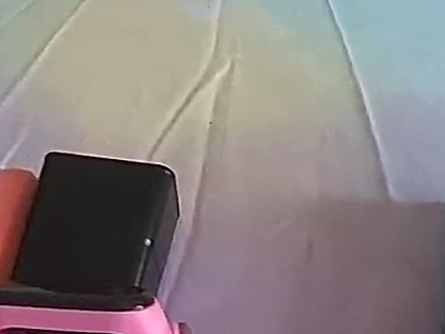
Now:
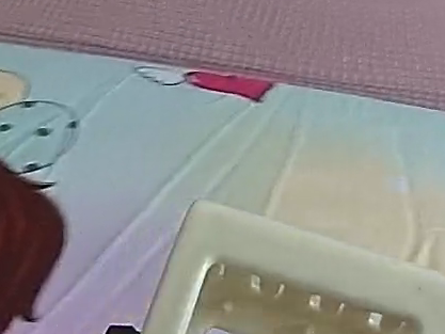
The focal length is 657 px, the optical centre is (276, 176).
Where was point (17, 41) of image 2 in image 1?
out of view
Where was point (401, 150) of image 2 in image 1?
out of view
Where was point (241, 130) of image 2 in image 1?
out of view
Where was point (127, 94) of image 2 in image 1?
out of view
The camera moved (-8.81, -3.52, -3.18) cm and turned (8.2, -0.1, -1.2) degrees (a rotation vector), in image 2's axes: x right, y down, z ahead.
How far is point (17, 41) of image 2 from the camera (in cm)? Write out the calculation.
Match in image 1: out of view, so can't triangulate
Depth by eye ≈ 41.4 cm
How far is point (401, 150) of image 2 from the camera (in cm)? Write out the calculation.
Match in image 1: out of view, so can't triangulate
Depth by eye ≈ 34.3 cm
